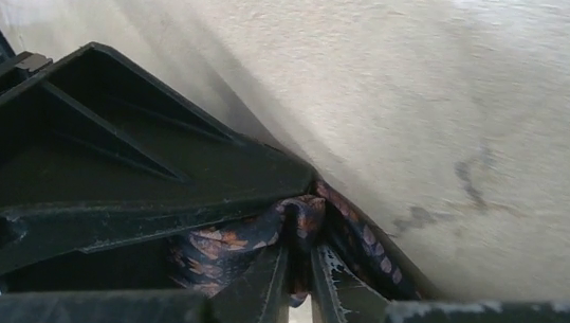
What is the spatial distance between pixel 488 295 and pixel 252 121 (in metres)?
0.09

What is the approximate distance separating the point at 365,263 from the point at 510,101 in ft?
0.21

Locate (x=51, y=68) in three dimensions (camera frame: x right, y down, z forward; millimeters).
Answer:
(-67, -27, 133)

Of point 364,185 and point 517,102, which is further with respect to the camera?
point 364,185

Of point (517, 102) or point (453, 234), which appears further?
point (453, 234)

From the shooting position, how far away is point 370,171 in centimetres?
12.5

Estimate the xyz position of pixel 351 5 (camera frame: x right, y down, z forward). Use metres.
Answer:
(0.016, -0.037, 0.107)

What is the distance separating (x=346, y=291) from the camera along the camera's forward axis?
4.12 inches

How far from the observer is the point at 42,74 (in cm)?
13.0

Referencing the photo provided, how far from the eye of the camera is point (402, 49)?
10.1 cm

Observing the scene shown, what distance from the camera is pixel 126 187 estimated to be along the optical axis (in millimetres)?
126

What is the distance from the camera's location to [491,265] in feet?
0.35

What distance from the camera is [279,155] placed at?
146 millimetres

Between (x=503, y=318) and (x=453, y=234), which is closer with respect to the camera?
(x=503, y=318)

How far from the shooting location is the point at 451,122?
99 millimetres

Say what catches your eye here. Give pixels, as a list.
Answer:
- tie [301, 217]

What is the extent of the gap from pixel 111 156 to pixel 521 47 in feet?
0.35

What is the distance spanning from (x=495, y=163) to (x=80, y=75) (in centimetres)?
11.9
